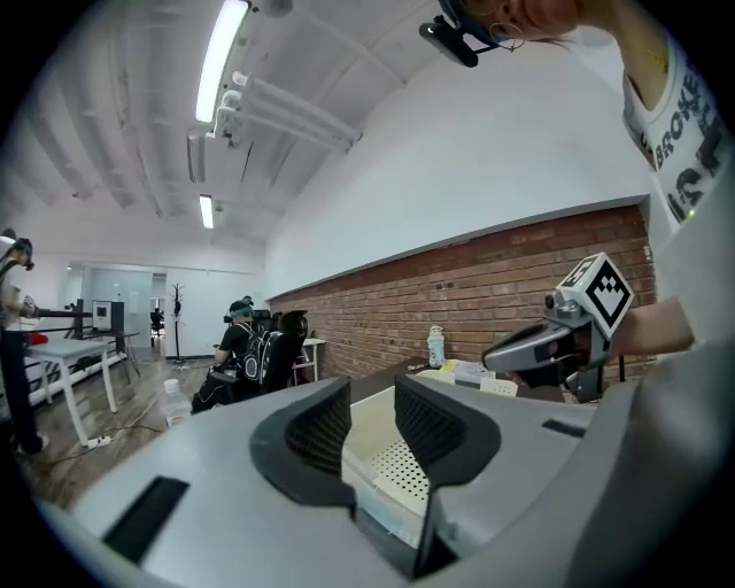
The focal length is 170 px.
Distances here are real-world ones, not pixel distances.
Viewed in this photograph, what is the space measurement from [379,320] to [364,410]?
1.030 metres

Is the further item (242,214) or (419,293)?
(242,214)

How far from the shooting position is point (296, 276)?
2.385 metres

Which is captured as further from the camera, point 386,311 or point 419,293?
point 386,311

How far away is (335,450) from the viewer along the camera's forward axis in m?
0.081

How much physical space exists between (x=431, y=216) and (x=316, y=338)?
1901 mm

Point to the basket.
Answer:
(395, 466)

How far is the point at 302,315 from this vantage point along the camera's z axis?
1.268 metres

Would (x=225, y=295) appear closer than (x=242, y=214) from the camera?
No

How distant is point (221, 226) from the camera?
3483 mm

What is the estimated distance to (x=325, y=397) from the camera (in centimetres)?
7.8

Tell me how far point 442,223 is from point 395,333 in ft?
2.616

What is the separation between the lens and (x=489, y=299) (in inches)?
31.31

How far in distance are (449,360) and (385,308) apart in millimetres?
597

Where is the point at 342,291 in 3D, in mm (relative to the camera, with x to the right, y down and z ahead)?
(-266, -7, 1736)

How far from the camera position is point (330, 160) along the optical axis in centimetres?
192.2

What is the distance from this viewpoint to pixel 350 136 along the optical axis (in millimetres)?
1433

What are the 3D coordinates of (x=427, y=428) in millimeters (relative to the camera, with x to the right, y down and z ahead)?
(27, 64, 66)
